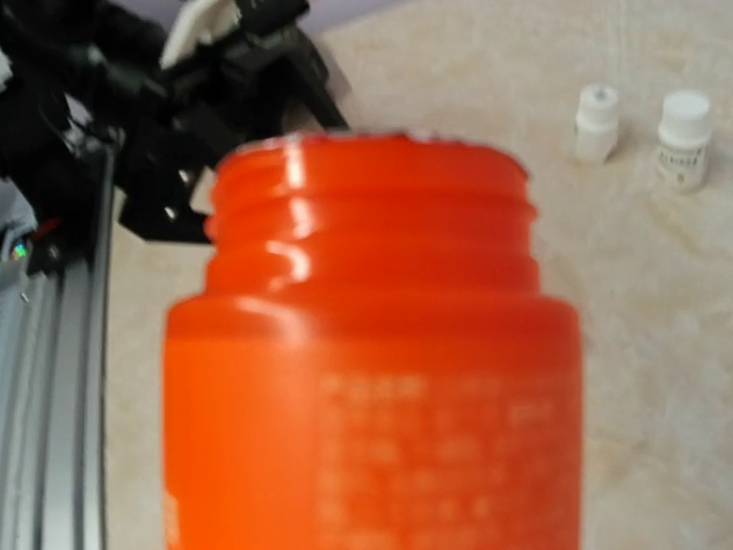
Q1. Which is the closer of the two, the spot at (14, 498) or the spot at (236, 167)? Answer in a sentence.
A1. Looking at the spot at (14, 498) and the spot at (236, 167), the camera sits closer to the spot at (236, 167).

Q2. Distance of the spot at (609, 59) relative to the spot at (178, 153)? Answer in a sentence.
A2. Going straight from the spot at (178, 153) to the spot at (609, 59) covers 16.6 inches.

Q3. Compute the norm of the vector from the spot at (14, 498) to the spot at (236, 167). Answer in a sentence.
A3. The direct distance between the spot at (14, 498) and the spot at (236, 167) works out to 14.3 inches.

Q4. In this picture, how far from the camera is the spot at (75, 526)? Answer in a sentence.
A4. Looking through the camera, the spot at (75, 526) is about 11.9 inches away.

